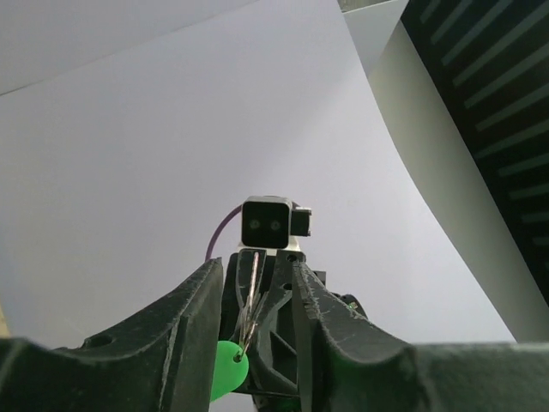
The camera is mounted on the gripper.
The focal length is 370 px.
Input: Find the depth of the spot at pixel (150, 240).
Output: ~0.79 m
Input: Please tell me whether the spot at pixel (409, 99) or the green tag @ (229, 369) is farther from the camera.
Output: the spot at pixel (409, 99)
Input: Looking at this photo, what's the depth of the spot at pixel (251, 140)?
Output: ~0.85 m
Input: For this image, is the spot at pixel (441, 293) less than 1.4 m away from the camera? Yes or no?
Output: yes
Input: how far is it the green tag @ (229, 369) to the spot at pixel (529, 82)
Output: ~2.37 m
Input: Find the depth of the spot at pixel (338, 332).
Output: ~0.08 m
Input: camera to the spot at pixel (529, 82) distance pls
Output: ~1.94 m
